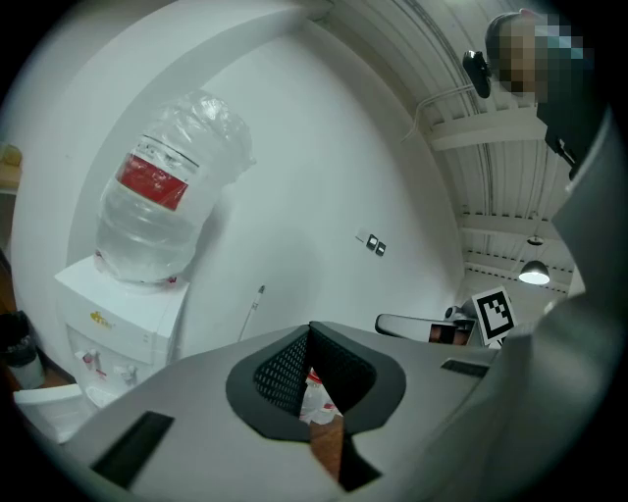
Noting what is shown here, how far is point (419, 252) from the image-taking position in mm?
1426

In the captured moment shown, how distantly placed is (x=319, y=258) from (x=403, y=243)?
91.8 centimetres

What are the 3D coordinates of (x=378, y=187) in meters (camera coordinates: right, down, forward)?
(0.482, -0.461, 0.990)

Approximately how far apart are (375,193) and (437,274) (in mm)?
1828

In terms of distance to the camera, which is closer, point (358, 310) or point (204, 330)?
point (204, 330)

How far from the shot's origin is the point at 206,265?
0.54 metres

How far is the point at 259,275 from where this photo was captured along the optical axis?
0.66 metres

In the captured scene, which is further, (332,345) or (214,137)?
(214,137)

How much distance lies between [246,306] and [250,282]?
0.395 ft

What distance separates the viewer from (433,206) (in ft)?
4.98

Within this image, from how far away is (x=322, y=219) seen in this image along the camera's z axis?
791 millimetres

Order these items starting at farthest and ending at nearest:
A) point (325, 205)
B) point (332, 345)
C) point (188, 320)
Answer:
1. point (325, 205)
2. point (188, 320)
3. point (332, 345)

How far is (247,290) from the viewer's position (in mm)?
641

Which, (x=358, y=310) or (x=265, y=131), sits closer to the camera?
(x=265, y=131)

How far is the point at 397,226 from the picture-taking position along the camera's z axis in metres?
1.16

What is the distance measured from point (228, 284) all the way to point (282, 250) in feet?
0.96

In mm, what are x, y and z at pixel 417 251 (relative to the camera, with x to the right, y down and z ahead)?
(1129, 14, 1402)

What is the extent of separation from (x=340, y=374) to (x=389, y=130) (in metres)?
1.60

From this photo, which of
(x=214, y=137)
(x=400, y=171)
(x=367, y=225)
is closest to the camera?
(x=214, y=137)

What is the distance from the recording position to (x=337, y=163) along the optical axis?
2.602 ft

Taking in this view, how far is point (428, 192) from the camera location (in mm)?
1422

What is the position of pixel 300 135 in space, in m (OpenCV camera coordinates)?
(-0.063, -0.601, 0.660)

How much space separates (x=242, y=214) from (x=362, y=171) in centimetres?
80.0
